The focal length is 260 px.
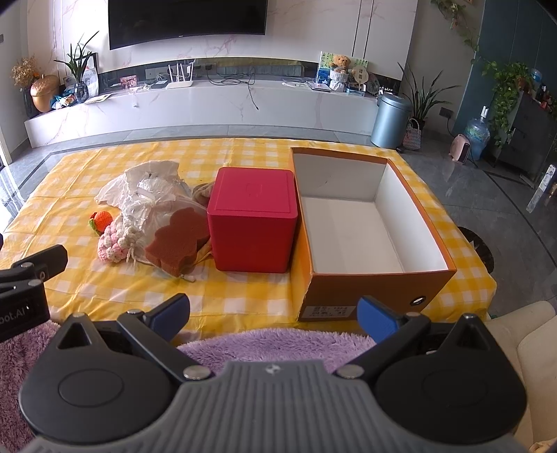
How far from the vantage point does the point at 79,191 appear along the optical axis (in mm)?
509

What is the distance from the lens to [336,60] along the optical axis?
1578 millimetres

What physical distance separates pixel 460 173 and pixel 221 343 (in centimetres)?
215.1

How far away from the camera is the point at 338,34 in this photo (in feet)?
4.805

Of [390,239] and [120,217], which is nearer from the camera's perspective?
[120,217]

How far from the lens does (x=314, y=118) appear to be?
68.64 inches

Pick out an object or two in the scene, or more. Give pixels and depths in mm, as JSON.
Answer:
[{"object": "purple fleece", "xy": [264, 343], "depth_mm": 257}, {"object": "orange crochet fruit", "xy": [101, 220], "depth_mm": 403}, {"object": "brown bear-shaped sponge", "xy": [176, 237], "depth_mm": 377}, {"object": "red cube box", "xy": [254, 220], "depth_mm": 323}, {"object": "orange box", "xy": [374, 282], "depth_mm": 280}, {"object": "yellow checked cloth", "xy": [87, 278], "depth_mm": 348}]

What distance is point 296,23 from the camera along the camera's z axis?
1.402 m

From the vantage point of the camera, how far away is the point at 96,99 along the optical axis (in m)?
1.455

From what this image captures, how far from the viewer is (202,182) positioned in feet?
1.801

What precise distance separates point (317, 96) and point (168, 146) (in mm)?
1344

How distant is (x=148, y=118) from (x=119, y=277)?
5.584 feet

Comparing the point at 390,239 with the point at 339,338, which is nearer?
the point at 339,338

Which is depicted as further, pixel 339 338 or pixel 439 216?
pixel 439 216

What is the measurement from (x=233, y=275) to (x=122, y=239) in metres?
0.190

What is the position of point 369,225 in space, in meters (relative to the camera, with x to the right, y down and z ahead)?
(0.187, -0.018, 0.496)

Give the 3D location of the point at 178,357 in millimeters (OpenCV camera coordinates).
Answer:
(-27, 34, 62)

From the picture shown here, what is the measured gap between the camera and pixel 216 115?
167.4cm
